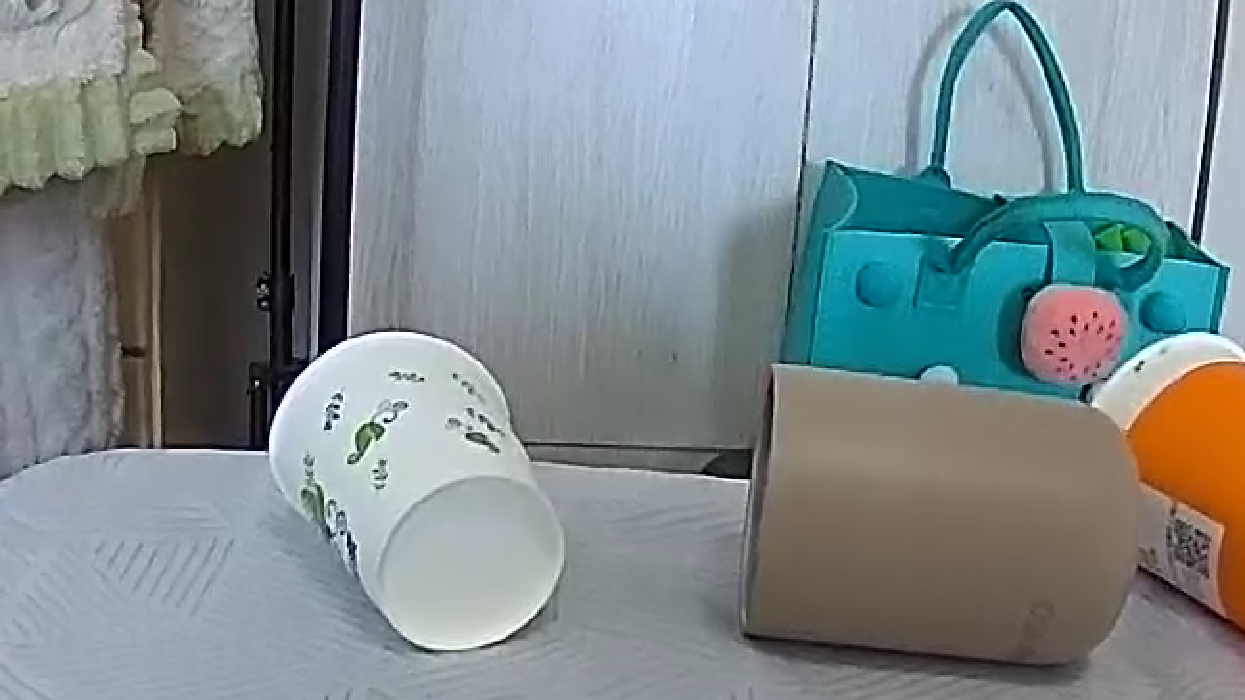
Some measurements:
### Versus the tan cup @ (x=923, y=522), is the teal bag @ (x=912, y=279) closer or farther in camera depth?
Farther.

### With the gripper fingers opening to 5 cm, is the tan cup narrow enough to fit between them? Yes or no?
No.

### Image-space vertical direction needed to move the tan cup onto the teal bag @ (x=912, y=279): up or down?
Up.

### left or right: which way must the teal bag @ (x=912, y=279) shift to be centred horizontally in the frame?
Left.

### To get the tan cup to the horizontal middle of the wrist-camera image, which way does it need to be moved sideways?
Left.

